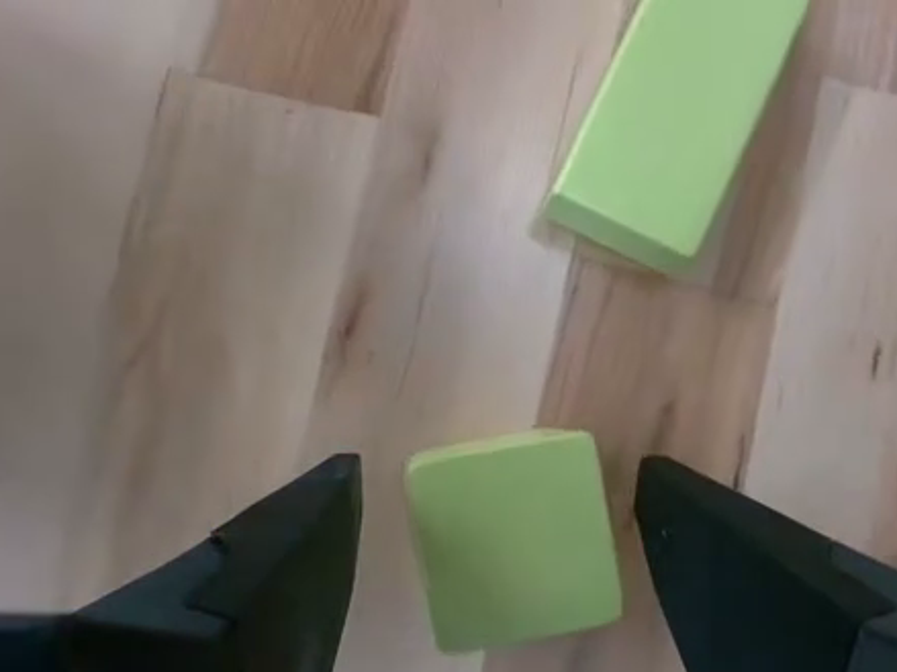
If I tell someone standing where the camera is to look left of the yellow-green cube at pixel [513, 536] to find the yellow-green bar at pixel [675, 123], is that correct advice? -> no
To push the yellow-green cube at pixel [513, 536] closer to the yellow-green bar at pixel [675, 123], which way in the camera image should the gripper shove it, right or left? -> right
